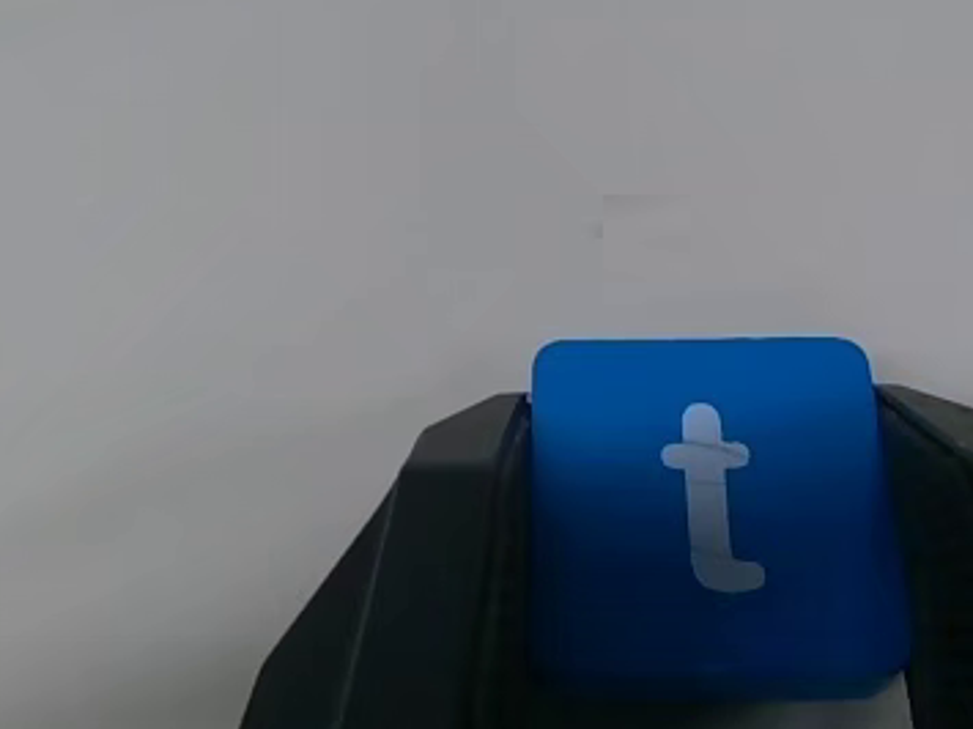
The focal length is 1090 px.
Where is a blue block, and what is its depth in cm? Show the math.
Position in the image: (716, 557)
Opposite edges: (714, 342), (721, 698)
Size in pixels = sqrt((721 - 714)**2 + (698 - 342)**2) = 356 px
True size ~ 2.9 cm
Distance from the camera = focal length * true size / size in pixels = 1090 * 2.9 / 356 = 8.9 cm
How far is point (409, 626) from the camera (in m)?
0.065
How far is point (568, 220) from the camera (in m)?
0.117
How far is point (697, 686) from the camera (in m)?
0.084
